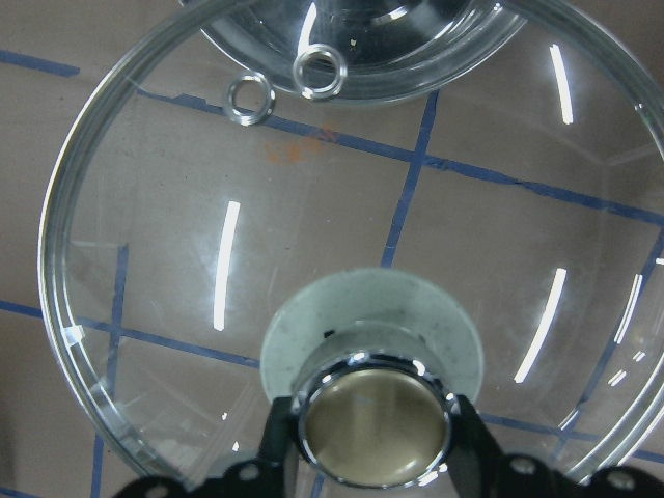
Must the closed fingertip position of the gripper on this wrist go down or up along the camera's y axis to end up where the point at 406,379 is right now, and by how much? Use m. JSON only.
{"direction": "up", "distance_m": 0.023}

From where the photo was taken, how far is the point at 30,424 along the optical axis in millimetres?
521

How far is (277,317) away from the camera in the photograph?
0.15 meters

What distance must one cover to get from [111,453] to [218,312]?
21.7 cm

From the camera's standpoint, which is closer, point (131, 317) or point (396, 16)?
point (396, 16)

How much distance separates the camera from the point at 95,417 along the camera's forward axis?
19.0 centimetres

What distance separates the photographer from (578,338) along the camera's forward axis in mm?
460

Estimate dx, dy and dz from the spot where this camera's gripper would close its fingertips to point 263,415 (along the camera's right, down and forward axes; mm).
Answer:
(-85, 115, 339)

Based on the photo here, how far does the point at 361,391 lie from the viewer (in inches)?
5.10

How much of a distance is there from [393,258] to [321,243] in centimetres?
6.9

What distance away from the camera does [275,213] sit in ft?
1.44

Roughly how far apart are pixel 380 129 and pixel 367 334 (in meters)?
0.30

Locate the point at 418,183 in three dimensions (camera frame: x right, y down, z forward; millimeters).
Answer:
(74, -58, 424)

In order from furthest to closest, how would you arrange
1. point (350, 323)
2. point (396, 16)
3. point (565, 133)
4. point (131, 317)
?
point (131, 317)
point (565, 133)
point (396, 16)
point (350, 323)

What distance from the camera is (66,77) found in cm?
41.1

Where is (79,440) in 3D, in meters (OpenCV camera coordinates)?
(-0.278, 0.209, 0.524)

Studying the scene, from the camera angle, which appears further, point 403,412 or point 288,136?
point 288,136

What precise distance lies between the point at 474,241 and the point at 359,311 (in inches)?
12.23

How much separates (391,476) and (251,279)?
34.1 centimetres

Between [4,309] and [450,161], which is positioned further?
[4,309]

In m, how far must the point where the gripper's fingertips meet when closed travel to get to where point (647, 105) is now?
0.15

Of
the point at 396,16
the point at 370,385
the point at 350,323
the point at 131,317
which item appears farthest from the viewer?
the point at 131,317

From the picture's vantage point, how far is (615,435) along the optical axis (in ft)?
0.65

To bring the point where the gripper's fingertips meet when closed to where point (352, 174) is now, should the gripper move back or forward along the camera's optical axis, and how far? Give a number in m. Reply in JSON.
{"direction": "forward", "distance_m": 0.264}

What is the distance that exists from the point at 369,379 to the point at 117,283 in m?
0.40

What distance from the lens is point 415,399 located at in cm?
12.9

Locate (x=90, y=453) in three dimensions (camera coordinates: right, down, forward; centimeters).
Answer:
(-26.8, 22.5, 52.9)
